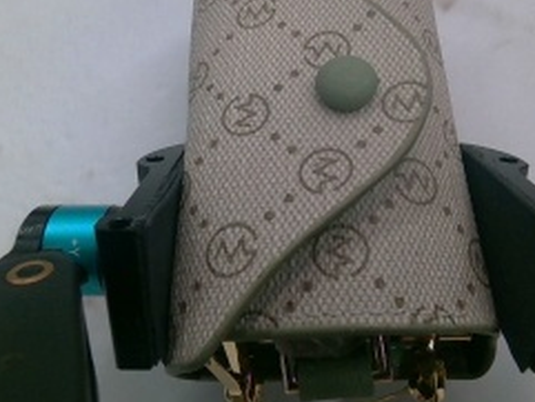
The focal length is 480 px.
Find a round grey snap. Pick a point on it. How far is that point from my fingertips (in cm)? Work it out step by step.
Where the fingertips would meet: at (325, 207), depth ≈ 11.4 cm
Round grey snap: at (347, 85), depth ≈ 7.8 cm
Ahead = object depth − fingertip depth = 7.8 − 11.4 = -3.6 cm
Right of the fingertips ≈ 0.1 cm
Down from the fingertips ≈ -2.2 cm
Distance = √(ahead² + right² + down²) = √((-3.6)² + 0.1² + (-2.2)²) = 4.2 cm
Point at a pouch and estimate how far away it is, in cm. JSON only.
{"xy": [318, 165], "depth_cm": 7.7}
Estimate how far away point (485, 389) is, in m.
0.11
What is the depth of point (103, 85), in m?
0.15
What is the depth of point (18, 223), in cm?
12.7
